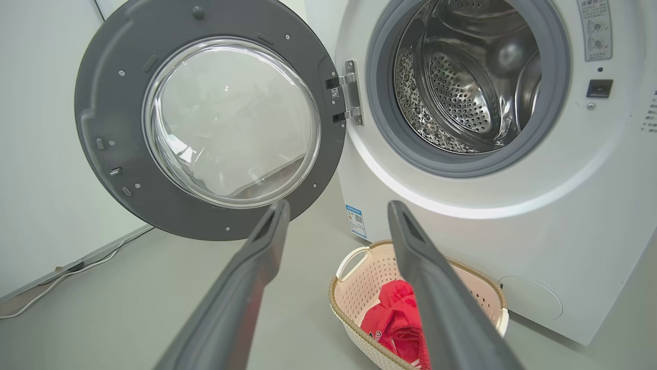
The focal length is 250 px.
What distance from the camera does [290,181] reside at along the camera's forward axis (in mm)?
428

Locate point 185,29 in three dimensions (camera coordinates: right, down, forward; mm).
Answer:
(-199, -217, 348)

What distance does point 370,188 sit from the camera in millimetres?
601

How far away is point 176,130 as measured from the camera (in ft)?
1.155

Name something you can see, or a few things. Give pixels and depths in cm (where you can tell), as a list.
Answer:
- door [102,102]: 32.9 cm
- cable [62,277]

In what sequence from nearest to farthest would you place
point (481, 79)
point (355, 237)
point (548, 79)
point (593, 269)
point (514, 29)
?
point (548, 79) → point (593, 269) → point (514, 29) → point (481, 79) → point (355, 237)

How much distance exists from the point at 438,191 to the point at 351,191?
0.228 m

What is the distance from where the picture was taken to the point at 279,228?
89 mm

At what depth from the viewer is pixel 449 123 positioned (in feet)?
2.415

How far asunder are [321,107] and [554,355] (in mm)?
612

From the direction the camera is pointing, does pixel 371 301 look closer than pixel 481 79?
Yes

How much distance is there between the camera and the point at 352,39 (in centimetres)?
47.2

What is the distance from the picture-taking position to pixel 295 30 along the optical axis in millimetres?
421

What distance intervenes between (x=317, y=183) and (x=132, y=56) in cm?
36.2

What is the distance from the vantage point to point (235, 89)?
14.62 inches

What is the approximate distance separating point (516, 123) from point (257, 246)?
0.756m

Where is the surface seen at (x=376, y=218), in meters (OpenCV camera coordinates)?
(0.126, 0.090, 0.638)
